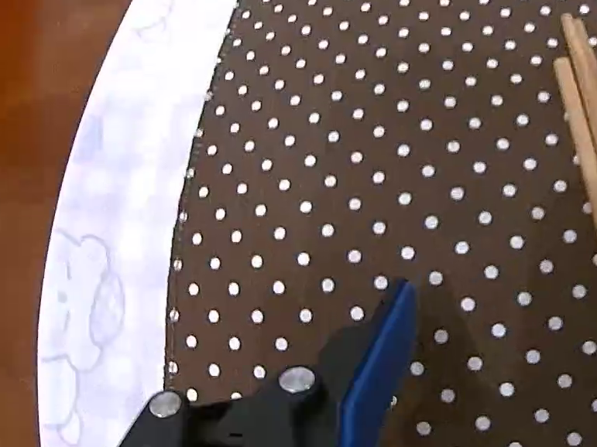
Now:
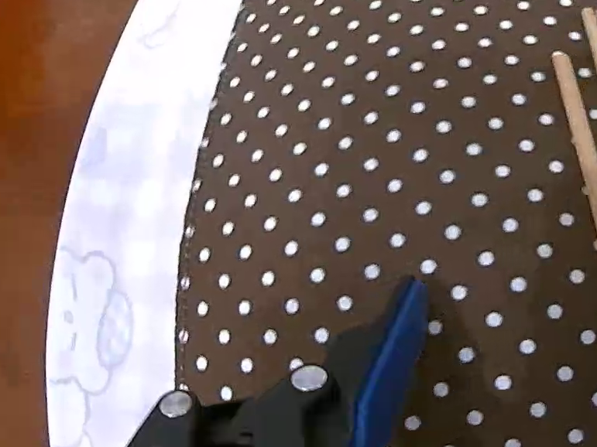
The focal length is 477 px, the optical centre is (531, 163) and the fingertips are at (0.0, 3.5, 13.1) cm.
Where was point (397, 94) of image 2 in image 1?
[383, 93]
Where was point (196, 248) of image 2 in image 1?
[189, 232]
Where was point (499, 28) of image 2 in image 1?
[482, 33]
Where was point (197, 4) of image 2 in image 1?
out of view
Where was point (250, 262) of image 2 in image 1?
[240, 246]
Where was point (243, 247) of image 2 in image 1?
[234, 232]
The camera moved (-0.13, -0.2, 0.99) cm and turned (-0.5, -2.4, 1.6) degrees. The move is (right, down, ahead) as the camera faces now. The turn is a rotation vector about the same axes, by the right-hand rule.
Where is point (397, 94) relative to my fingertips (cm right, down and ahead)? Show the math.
Same point in image 1: (383, 93)
Lens distortion: small
Without the rotation = (383, 93) rotated by (0.5, 2.4, -1.6) degrees = (403, 93)
Shift in x = 403 - 397 = 6 px, too small to triangulate
Estimated depth ≈ 14.8 cm
Right of the camera ≈ -4.3 cm
Down from the camera ≈ -2.2 cm
From the fingertips = (right, down, depth) - fingertips = (-4.3, -2.2, 14.8) - (0.0, 3.5, 13.1) = (-4.3, -5.7, 1.7) cm
If I closed now, would that point be between the fingertips? no
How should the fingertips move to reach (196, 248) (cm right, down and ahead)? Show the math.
Same point in image 1: (189, 232)
Lens distortion: too large to triangulate
Estimated depth ≈ 12.0 cm
Right of the camera ≈ -10.5 cm
Down from the camera ≈ 2.7 cm
From the fingertips = (right, down, depth) - fingertips = (-10.5, 2.7, 12.0) - (0.0, 3.5, 13.1) = (-10.5, -0.8, -1.1) cm
If I closed now, would that point be between the fingertips? no
